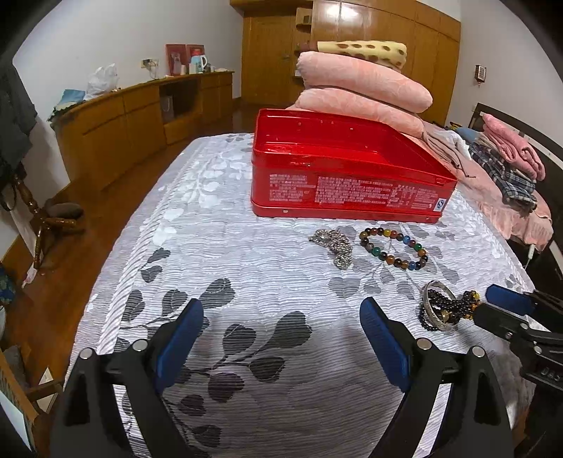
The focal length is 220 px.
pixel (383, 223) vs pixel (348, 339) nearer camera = pixel (348, 339)
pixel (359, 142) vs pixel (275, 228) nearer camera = pixel (275, 228)
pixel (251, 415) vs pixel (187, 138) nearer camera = pixel (251, 415)
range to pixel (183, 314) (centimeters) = 9
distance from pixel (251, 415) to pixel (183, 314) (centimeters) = 7
